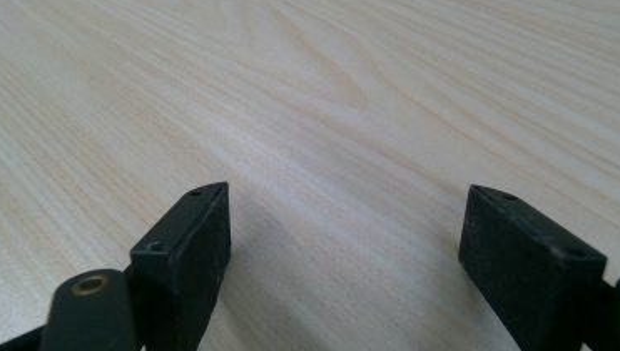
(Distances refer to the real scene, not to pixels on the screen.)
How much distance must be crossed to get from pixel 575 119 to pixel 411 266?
8.8 centimetres

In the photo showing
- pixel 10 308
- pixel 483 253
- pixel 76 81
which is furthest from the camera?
pixel 76 81

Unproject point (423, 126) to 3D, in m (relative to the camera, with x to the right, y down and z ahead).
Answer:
(0.041, -0.018, 0.133)

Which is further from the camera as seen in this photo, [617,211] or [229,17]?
[229,17]

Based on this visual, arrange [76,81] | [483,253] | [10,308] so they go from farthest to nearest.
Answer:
[76,81] > [10,308] > [483,253]

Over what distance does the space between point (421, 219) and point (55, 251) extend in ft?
0.369

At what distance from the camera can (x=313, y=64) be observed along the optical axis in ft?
0.487

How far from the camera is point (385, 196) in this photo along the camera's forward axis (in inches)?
4.66

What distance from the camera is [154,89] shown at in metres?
0.142

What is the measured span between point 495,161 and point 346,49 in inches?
2.91

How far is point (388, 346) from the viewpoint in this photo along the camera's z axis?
0.096m

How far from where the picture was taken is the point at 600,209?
0.116m

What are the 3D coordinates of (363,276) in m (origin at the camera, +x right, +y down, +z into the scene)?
(0.016, 0.029, 0.105)

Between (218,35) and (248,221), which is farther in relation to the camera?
(218,35)

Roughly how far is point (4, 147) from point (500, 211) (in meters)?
0.158

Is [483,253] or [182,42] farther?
[182,42]

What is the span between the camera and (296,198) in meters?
0.118

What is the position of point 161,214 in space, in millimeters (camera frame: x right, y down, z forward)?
(-47, 12, 115)

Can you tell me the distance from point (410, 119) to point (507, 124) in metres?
0.035

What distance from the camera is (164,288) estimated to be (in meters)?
0.063

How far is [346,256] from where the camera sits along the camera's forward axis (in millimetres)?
108

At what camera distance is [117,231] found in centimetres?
11.2

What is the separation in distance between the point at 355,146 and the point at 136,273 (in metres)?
0.084
